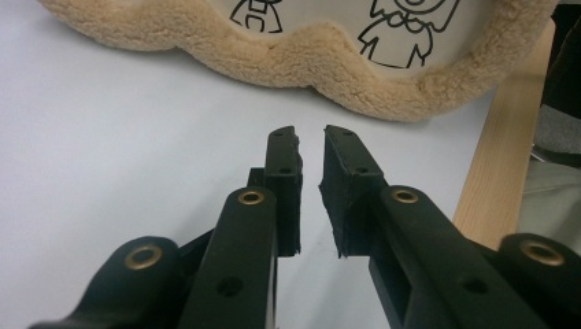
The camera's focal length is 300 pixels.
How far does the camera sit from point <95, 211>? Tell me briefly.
Somewhere near 0.141 m.
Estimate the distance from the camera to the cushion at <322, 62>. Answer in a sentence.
The cushion at <322, 62> sits about 0.182 m away.
